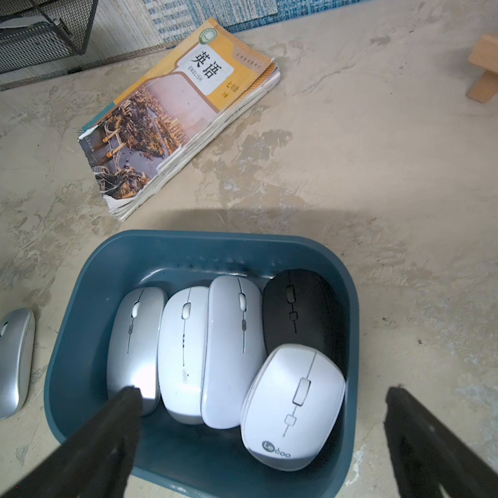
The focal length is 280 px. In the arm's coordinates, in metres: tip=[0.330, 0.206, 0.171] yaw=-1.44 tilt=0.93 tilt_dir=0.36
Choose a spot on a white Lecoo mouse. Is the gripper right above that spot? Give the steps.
White Lecoo mouse: pixel (293, 406)
Where the gripper would land: (306, 396)
Offset right in the picture: about -0.009 m
Offset up in the picture: about -0.006 m
Picture right, in the arm's axes = (cos(yaw), sin(yaw)) = (cos(-1.44), sin(-1.44)) = (0.130, -0.991)
Picture up, in the arm's axes = (-sin(yaw), cos(yaw)) = (0.991, 0.130)
Move = offset right * picture right + offset up * picture up = -0.009 * (0.130, -0.991) + (-0.006) * (0.991, 0.130) = (-0.007, 0.008) m
New position = tip + move = (0.330, 0.206) + (-0.007, 0.008) = (0.323, 0.214) m
Distance to move = sqrt((-0.007)^2 + 0.008^2) = 0.011 m
Lined up (within 0.02 m)? 0.011 < 0.02, so yes
